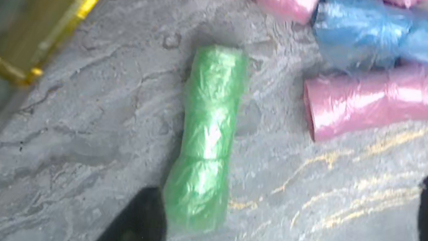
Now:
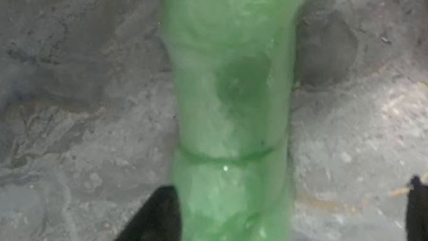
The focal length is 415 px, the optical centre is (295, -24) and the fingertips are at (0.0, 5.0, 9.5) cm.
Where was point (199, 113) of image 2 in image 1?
[202, 134]
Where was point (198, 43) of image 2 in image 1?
[208, 100]
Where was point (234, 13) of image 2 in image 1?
[225, 88]
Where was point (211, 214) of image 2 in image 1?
[198, 189]
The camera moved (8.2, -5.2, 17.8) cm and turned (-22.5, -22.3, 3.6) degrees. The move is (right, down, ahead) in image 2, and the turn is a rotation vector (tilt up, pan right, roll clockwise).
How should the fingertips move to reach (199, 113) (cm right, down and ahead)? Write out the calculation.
Match in image 1: (202, 134)
Lens distortion: small
Corrected for the turn = (202, 134) rotated by (22.5, 22.3, -3.6) degrees = (373, -38)
Shift in x = 373 - 199 = 174 px
Pixels from centre = 373 - 295 = 78 px
Depth = (focal length * move right - pixels from centre * move ahead) / shift = (415 * 8.2 - 78 * 17.8) / 174 = (3403 - 1388.4) / 174 = 2014.6 / 174 = 11.6 cm
Right of the camera ~ -2.7 cm
Down from the camera ~ 3.6 cm
From the fingertips = (right, down, depth) - fingertips = (-2.7, 3.6, 11.6) - (0.0, 5.0, 9.5) = (-2.7, -1.4, 2.1) cm
Is that point where the fingertips would close? no
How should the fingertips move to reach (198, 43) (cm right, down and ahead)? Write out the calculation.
Match in image 1: (208, 100)
Lens distortion: small
Corrected for the turn = (208, 100) rotated by (22.5, 22.3, -3.6) degrees = (376, -69)
Shift in x = 376 - 198 = 178 px
Pixels from centre = 376 - 295 = 81 px
Depth = (focal length * move right - pixels from centre * move ahead) / shift = (415 * 8.2 - 81 * 17.8) / 178 = (3403 - 1441.8) / 178 = 1961.2 / 178 = 11.0 cm
Right of the camera ~ -2.6 cm
Down from the camera ~ 1.6 cm
From the fingertips = (right, down, depth) - fingertips = (-2.6, 1.6, 11.0) - (0.0, 5.0, 9.5) = (-2.6, -3.4, 1.5) cm
Is that point where the fingertips would close? no
